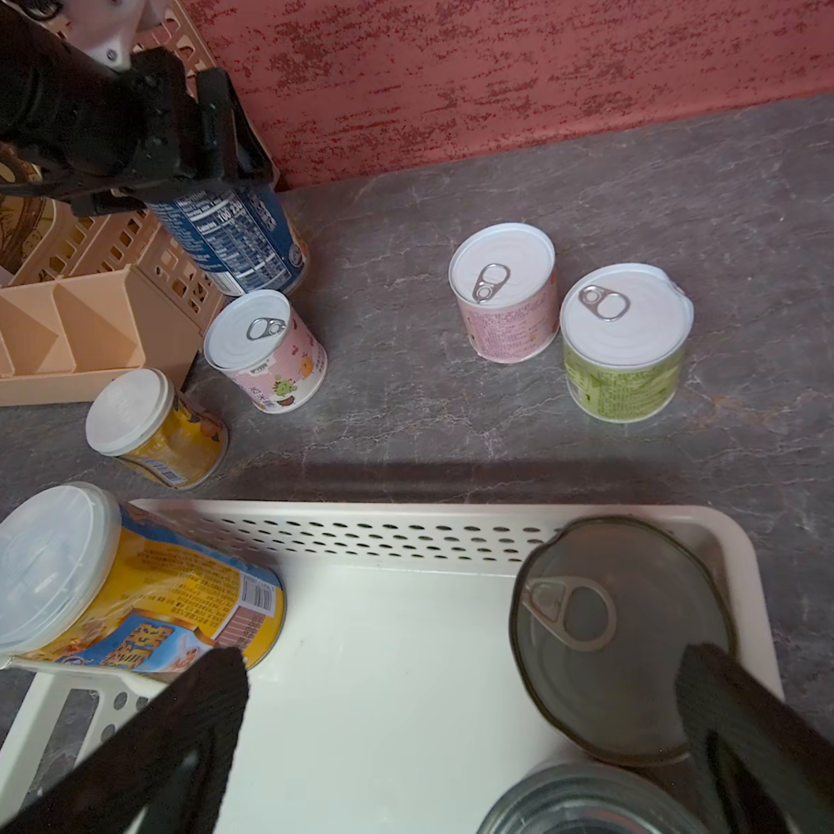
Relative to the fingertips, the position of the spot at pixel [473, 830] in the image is lower.
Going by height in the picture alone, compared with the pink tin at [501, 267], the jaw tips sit lower.
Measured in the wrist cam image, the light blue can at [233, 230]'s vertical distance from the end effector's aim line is 4.3 centimeters up.
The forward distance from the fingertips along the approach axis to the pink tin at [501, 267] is 27.4 centimeters.
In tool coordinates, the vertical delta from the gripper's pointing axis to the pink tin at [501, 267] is 2.4 centimeters up.
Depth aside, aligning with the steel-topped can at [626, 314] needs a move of 10.2 centimeters right and 0.9 centimeters up.
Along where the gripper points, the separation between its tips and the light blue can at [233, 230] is 30.7 centimeters.
